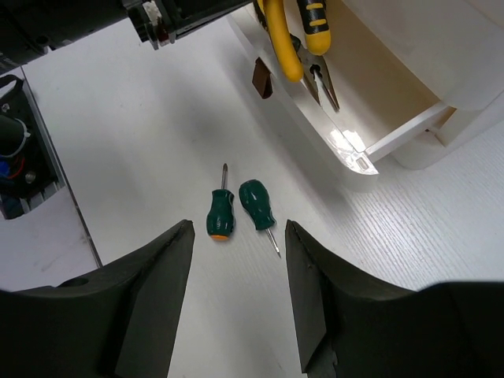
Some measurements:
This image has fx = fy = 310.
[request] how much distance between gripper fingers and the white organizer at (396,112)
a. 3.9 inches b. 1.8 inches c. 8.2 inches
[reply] c
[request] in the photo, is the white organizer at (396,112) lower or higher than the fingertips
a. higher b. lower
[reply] a
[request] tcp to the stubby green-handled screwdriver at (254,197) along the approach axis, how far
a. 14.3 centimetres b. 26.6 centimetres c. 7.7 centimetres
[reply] a
